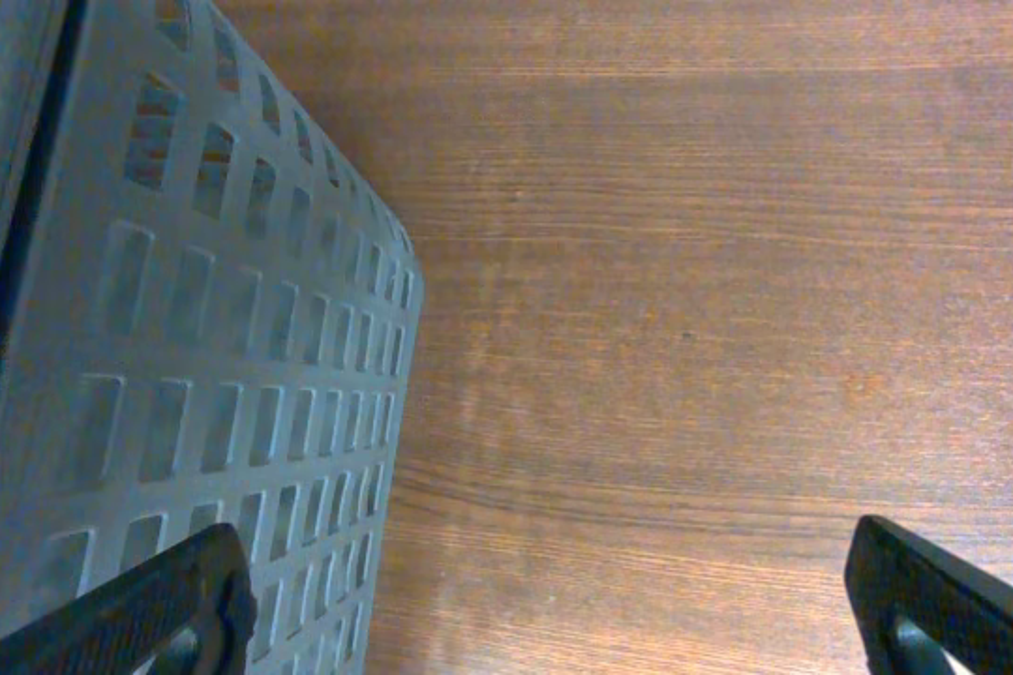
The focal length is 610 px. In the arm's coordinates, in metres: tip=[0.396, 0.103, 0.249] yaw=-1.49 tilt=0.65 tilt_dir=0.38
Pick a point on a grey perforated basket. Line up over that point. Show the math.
Grey perforated basket: at (184, 404)
Spot straight below the gripper: (647, 471)
Offset right in the picture ~ -0.114 m
Offset up in the picture ~ 0.025 m
Picture right, in the arm's axes = (cos(yaw), sin(yaw)) = (cos(-1.49), sin(-1.49)) = (0.081, -0.997)
Picture up, in the arm's axes = (-sin(yaw), cos(yaw)) = (0.997, 0.081)
Move = offset right * picture right + offset up * picture up = -0.114 * (0.081, -0.997) + 0.025 * (0.997, 0.081) = (0.016, 0.116) m
Target = tip + move = (0.396, 0.103) + (0.016, 0.116) = (0.412, 0.219) m
Distance to move = sqrt(0.016**2 + 0.116**2) = 0.117 m
Already lined up (within 0.02 m)? 0.117 >= 0.02, so no
